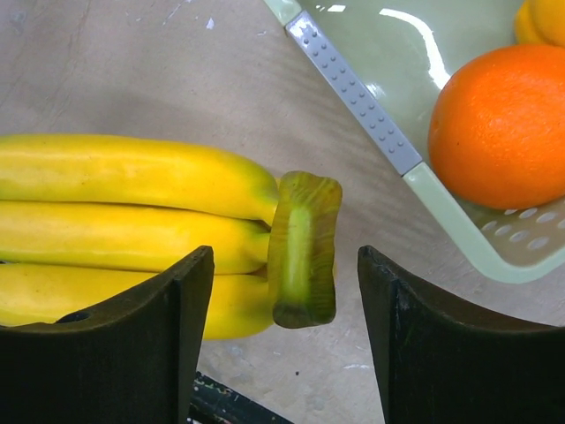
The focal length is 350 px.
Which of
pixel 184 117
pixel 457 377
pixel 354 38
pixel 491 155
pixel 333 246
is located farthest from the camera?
pixel 184 117

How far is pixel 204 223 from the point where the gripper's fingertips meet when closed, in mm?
47

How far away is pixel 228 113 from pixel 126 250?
0.382ft

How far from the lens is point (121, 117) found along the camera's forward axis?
0.25 m

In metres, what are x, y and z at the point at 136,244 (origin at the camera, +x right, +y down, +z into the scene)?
(-0.074, 0.013, 0.168)

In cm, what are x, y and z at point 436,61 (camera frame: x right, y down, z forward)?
(9.0, -9.4, 20.8)

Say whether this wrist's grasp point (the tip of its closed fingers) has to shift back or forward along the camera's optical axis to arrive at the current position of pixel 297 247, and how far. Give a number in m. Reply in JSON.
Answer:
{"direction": "back", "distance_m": 0.026}

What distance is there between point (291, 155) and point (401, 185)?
0.241ft

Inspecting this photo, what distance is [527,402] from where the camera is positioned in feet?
0.16

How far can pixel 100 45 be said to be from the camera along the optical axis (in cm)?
24.7

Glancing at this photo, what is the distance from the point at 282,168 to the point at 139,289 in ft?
0.49

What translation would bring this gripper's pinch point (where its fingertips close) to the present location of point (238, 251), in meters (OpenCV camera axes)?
(-0.023, 0.001, 0.021)

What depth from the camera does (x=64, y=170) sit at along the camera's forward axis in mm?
163

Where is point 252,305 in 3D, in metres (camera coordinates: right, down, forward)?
(-0.018, 0.045, 0.176)

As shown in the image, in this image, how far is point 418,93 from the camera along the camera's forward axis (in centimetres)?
21.2

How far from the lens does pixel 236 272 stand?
0.18m

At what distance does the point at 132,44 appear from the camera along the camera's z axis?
0.24 m

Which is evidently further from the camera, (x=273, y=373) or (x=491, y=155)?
(x=273, y=373)

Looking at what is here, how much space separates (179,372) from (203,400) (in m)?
0.18

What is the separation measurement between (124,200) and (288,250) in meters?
0.09

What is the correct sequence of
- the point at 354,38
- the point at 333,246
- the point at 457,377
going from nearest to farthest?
the point at 457,377 < the point at 333,246 < the point at 354,38

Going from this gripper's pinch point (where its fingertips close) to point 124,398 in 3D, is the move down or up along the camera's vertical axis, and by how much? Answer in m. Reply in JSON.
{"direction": "down", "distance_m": 0.022}

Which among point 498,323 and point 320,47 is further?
point 320,47

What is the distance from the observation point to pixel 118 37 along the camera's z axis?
244 millimetres

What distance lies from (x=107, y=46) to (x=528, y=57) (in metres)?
0.26

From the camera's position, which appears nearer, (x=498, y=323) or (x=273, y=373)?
(x=498, y=323)

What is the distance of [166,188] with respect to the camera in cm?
16.6
